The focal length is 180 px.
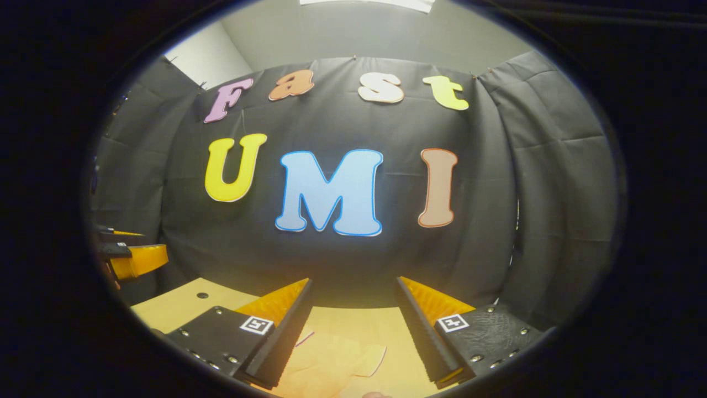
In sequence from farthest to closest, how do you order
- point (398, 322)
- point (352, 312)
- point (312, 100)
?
point (312, 100) > point (352, 312) > point (398, 322)

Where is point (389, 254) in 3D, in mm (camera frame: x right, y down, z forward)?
(123, 205, 597)

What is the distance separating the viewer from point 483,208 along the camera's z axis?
599 millimetres

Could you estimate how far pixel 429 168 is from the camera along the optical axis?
613mm

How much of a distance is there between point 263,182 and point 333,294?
54.8cm

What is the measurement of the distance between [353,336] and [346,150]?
74.4 centimetres

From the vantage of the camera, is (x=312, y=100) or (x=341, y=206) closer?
(x=341, y=206)

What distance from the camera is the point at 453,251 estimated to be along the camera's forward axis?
0.608 metres

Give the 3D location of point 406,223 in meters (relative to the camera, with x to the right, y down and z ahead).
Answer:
(0.184, 0.077, 0.599)

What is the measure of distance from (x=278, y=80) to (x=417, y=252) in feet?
4.174

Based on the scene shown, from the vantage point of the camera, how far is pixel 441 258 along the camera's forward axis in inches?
23.92

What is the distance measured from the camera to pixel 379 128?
2.145 ft

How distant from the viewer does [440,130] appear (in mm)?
664

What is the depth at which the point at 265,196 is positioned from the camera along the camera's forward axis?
23.17 inches

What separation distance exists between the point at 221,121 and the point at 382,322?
4.258ft

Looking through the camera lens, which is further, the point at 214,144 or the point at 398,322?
the point at 214,144

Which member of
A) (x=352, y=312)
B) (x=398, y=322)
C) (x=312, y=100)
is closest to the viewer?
(x=398, y=322)

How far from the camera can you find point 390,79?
76.1 centimetres

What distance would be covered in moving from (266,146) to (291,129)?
0.428 ft

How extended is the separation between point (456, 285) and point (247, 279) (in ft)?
2.872

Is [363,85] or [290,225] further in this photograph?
[363,85]

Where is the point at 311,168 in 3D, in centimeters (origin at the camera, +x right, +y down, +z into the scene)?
(-15.1, -14.0, 60.2)

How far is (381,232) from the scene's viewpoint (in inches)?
23.37
